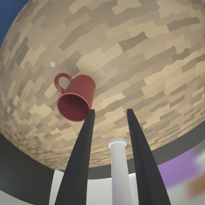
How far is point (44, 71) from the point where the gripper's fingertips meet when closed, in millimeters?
254

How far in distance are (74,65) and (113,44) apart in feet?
0.373

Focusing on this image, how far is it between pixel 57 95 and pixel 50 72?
0.267 ft

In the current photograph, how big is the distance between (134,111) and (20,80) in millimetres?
437

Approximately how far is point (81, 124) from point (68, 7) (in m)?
0.388

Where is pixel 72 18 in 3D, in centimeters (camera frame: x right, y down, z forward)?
(-8.2, -20.7, 16.5)

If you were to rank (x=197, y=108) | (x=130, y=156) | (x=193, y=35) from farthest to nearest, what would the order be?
(x=130, y=156), (x=197, y=108), (x=193, y=35)

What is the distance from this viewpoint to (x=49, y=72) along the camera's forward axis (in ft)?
0.816

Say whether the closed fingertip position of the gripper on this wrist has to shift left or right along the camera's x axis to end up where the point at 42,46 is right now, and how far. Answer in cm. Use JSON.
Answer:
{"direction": "left", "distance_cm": 18.7}

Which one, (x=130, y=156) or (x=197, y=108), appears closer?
(x=197, y=108)

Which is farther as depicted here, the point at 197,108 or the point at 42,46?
the point at 197,108

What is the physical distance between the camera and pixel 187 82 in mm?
239

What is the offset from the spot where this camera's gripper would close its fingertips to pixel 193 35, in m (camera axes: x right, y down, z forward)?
(0.265, -0.226, 0.034)

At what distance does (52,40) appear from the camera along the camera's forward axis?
0.196 meters

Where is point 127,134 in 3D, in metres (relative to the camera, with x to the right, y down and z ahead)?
(0.107, 0.139, 0.391)

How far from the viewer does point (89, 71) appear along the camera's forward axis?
24.6 centimetres

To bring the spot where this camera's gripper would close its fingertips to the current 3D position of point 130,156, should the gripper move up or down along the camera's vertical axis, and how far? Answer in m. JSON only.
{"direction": "down", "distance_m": 0.335}

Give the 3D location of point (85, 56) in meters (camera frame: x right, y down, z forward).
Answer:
(-0.045, -0.118, 0.223)

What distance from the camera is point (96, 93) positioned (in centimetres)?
28.3

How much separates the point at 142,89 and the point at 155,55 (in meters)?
0.111

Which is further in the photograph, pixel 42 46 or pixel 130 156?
pixel 130 156

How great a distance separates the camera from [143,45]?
0.197m

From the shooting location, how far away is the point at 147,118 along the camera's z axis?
33.6 centimetres

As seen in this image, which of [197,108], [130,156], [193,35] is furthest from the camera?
[130,156]

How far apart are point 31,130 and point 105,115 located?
0.437 metres

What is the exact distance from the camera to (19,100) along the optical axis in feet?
1.020

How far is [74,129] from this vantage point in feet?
1.256
